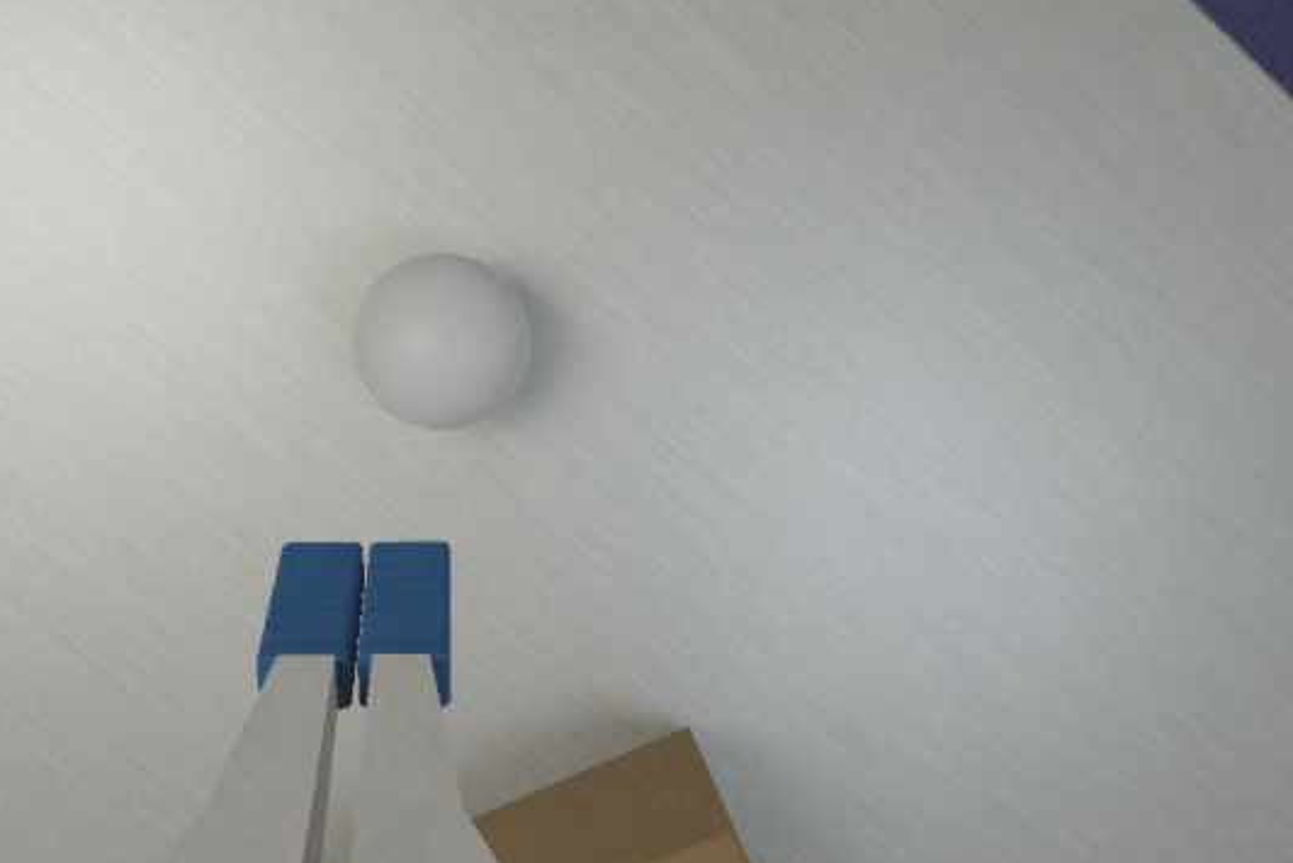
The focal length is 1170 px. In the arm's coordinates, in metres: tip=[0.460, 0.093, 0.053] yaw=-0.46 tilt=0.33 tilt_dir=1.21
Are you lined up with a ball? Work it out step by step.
Ball: pixel (441, 341)
Where the gripper would land: (421, 427)
Gap right in the image: about 0.005 m
Gap up in the image: about 0.021 m
Image right, in the arm's axes = (cos(yaw), sin(yaw)) = (cos(-0.46), sin(-0.46)) = (0.896, -0.444)
Image up, in the arm's axes = (-sin(yaw), cos(yaw)) = (0.444, 0.896)
Move = gap right * image right + gap up * image up = 0.005 * (0.896, -0.444) + 0.021 * (0.444, 0.896) = (0.014, 0.017) m
New position = tip + move = (0.460, 0.093) + (0.014, 0.017) = (0.474, 0.110) m
Distance to move = sqrt(0.014^2 + 0.017^2) = 0.022 m
Lined up (within 0.02 m)? 0.022 >= 0.02, so no
